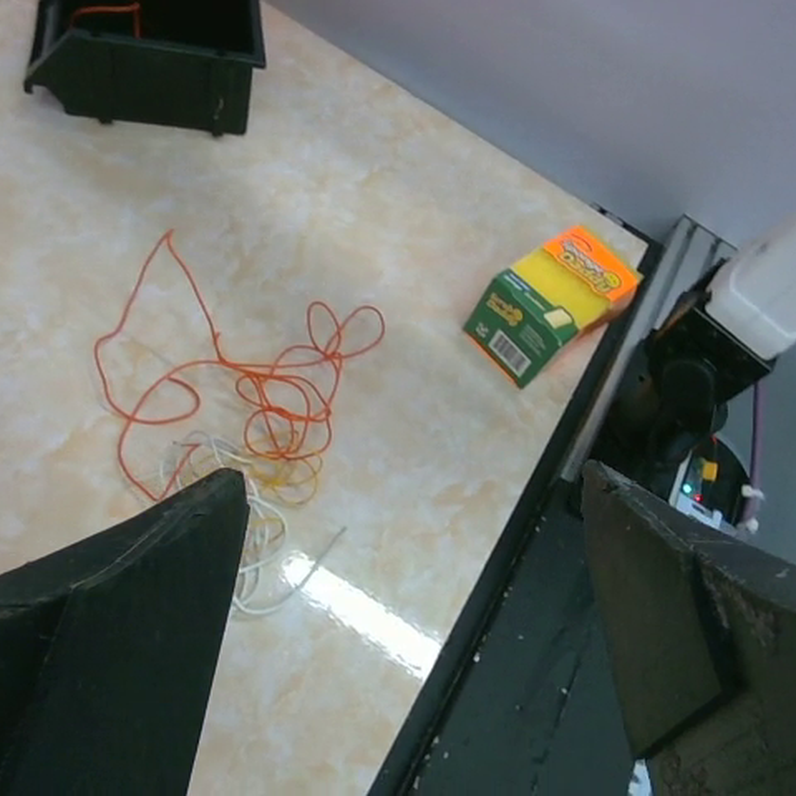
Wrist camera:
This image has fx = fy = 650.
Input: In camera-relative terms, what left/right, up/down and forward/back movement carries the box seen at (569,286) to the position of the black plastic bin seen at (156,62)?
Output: left 0.318 m, up 0.174 m and forward 0.002 m
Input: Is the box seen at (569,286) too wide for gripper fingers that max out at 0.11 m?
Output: no
